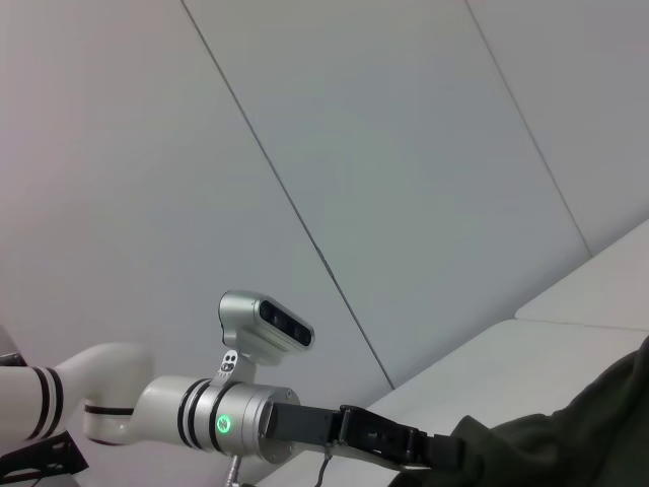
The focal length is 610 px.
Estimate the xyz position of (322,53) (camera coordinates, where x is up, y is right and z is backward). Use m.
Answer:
(0.277, -0.011, -0.881)

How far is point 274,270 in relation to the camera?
862 mm

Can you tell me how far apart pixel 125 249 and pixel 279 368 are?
0.265 m

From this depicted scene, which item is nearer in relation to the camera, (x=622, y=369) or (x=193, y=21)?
(x=622, y=369)

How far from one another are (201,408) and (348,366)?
17.78 inches

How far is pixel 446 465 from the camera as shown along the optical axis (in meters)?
0.415

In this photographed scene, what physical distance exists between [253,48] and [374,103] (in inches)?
7.48

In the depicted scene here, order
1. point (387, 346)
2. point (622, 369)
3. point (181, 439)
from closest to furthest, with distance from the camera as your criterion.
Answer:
point (181, 439)
point (622, 369)
point (387, 346)

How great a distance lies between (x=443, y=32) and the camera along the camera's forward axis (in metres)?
0.930

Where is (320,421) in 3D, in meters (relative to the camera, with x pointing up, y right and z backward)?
(-0.121, -0.007, -0.427)

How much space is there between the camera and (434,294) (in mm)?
926

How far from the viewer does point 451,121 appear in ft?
3.070

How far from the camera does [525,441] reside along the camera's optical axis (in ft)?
1.584

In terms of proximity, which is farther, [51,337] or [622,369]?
[51,337]

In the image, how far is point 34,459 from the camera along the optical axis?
1469mm

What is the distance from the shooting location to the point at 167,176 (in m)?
0.824

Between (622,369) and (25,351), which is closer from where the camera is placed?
(622,369)

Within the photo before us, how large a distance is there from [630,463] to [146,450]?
59.7cm

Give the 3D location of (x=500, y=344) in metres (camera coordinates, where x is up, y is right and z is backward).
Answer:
(-0.130, 0.227, -0.826)

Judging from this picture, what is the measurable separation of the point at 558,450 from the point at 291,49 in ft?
2.059

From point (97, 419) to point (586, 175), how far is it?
81.2 cm

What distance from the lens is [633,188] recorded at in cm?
101.1

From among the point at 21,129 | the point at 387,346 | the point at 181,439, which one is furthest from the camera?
the point at 387,346
